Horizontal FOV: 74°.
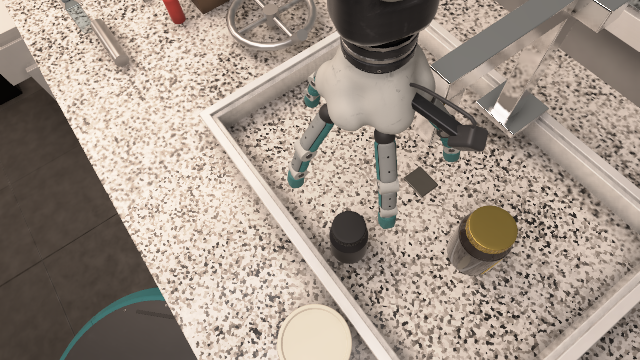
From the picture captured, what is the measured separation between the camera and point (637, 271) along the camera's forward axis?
56.9 cm

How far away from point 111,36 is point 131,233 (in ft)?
1.345

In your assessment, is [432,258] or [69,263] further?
[69,263]

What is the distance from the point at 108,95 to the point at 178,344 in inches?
29.06

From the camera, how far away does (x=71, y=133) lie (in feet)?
6.088

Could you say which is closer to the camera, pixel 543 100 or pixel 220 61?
pixel 543 100

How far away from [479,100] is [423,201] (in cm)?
18.5

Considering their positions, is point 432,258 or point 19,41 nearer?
point 432,258

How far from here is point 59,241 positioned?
163.8 centimetres

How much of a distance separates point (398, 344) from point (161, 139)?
20.13 inches

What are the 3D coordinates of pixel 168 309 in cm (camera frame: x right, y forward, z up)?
(-44.1, 124.3, -37.7)

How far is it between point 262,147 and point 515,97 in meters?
0.401

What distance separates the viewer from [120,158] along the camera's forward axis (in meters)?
0.735

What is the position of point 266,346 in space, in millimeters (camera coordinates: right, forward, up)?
(-74, 587, -229)

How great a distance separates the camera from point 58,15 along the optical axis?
899mm

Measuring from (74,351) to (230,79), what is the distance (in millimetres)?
948

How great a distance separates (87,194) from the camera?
1.720m

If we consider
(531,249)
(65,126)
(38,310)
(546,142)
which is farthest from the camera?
(65,126)

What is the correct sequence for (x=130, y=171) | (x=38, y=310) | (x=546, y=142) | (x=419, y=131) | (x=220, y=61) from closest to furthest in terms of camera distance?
(x=419, y=131)
(x=546, y=142)
(x=130, y=171)
(x=220, y=61)
(x=38, y=310)

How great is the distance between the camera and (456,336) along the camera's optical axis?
0.578m

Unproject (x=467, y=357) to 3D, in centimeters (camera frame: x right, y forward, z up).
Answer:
(19.6, 56.6, -23.5)

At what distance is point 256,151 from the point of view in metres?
0.724

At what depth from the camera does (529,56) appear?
1.822ft
